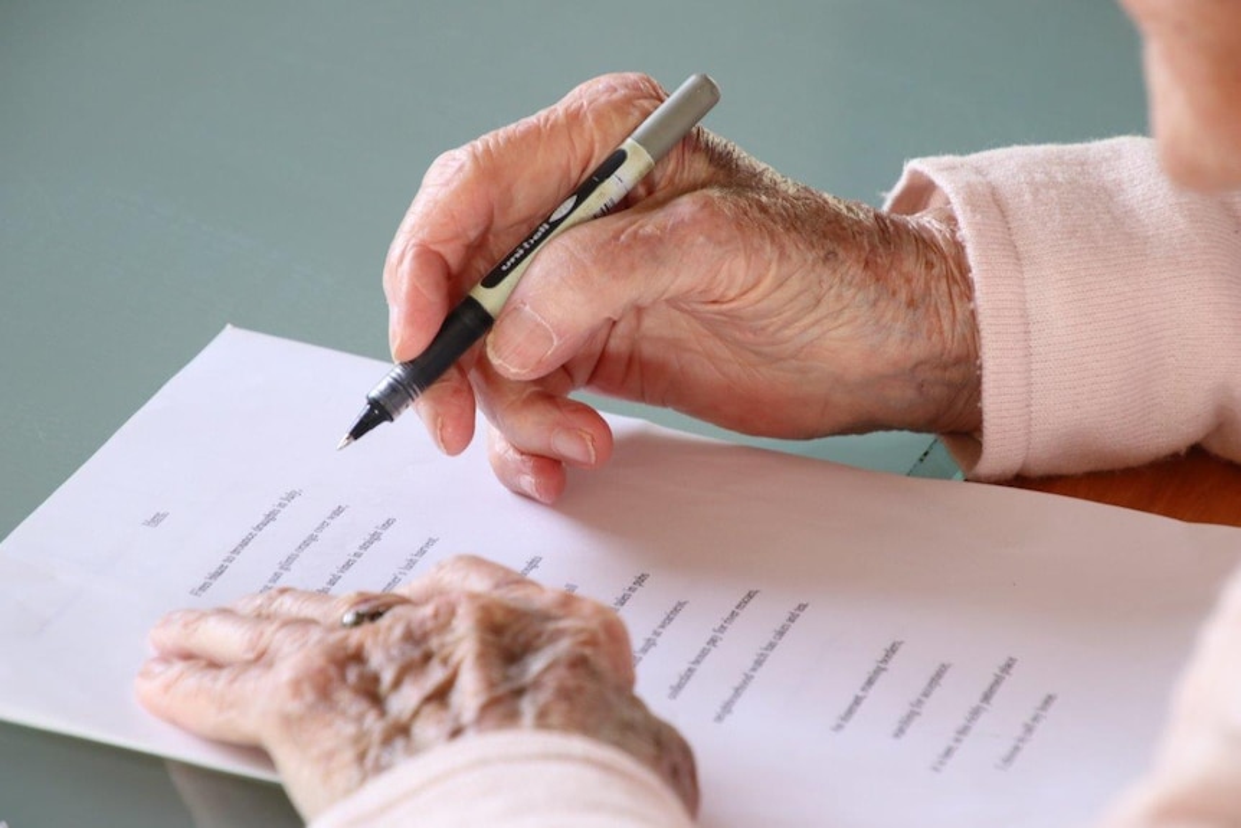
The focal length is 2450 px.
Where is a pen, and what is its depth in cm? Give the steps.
Location: (524, 251)
Opposite edges: (337, 447), (711, 81)
Size in pixels = sqrt((711 - 337)^2 + (447 - 81)^2) = 523 px
Physical size ≈ 12.8 cm
Depth = focal length * physical size / size in pixels = 2450 * 12.8 / 523 = 60.0 cm
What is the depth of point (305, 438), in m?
0.618
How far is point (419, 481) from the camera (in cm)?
60.8
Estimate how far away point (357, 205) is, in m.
0.702
